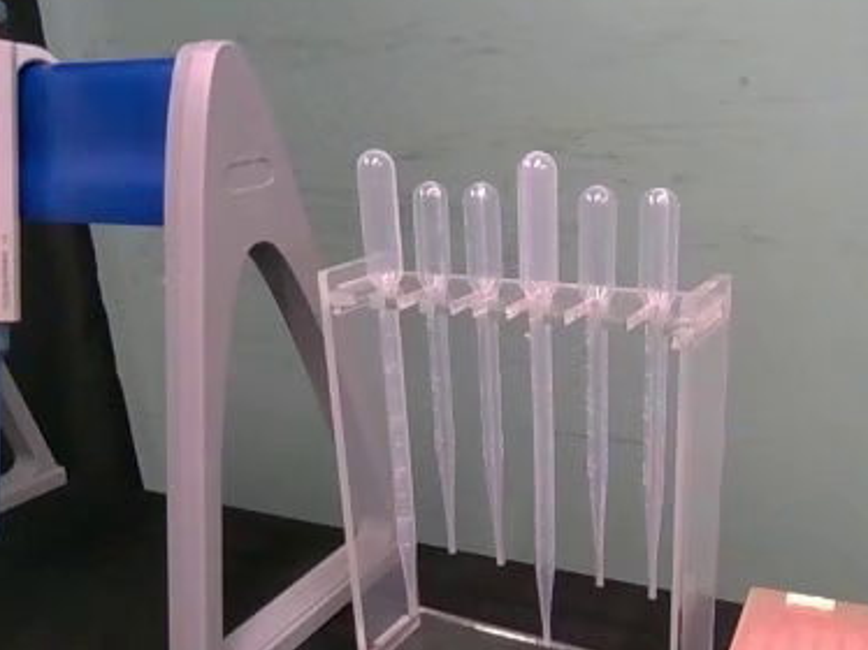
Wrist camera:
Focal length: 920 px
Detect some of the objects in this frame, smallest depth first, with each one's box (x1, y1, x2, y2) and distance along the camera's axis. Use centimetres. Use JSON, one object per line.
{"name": "clear plastic transfer pipette", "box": [638, 188, 680, 599], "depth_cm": 30.3}
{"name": "clear plastic transfer pipette", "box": [566, 186, 617, 587], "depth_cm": 31.1}
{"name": "white blue micropipette", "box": [518, 151, 559, 643], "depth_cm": 32.3}
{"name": "clear plastic transfer pipette", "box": [462, 181, 506, 566], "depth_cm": 34.1}
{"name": "clear plastic transfer pipette", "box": [411, 181, 457, 555], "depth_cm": 34.5}
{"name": "clear plastic transfer pipette", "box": [357, 149, 418, 606], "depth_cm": 34.9}

